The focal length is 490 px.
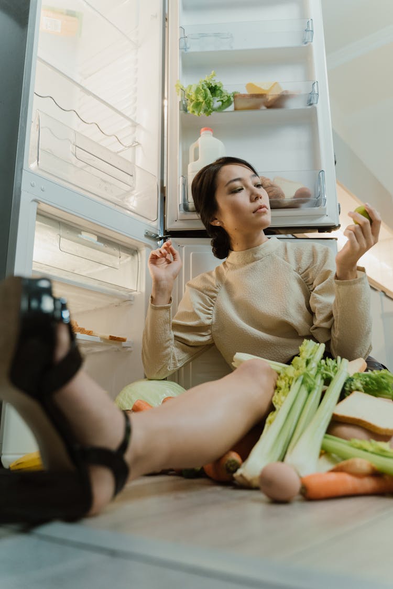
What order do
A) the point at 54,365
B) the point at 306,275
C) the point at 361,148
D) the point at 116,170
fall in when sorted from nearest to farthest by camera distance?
the point at 54,365 < the point at 306,275 < the point at 116,170 < the point at 361,148

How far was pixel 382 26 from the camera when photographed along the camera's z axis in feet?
10.4

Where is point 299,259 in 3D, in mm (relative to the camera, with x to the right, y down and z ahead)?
(328, -110, 1543)

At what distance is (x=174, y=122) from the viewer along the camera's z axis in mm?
1977

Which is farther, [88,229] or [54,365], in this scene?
[88,229]

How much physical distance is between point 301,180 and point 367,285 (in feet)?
2.27

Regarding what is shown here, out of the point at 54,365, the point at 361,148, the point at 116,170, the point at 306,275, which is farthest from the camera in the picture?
the point at 361,148

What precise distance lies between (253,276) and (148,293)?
46 centimetres

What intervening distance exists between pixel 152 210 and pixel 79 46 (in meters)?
0.80

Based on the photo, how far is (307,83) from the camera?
1.91 metres

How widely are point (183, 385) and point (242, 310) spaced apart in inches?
15.5

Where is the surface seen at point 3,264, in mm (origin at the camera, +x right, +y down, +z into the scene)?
(-678, -105, 1715)

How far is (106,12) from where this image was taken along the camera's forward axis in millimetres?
2090

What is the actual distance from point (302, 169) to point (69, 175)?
2.93 ft

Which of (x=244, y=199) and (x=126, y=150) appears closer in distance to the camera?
(x=244, y=199)

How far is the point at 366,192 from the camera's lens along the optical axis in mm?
3449

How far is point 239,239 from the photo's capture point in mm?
1605

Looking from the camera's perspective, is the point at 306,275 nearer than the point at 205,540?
No

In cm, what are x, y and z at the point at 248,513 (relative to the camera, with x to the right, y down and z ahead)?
(6, 27, 61)

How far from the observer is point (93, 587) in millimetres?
466

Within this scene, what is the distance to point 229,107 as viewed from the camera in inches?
79.4

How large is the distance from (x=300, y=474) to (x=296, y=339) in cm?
76

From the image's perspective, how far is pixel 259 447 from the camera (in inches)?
29.9
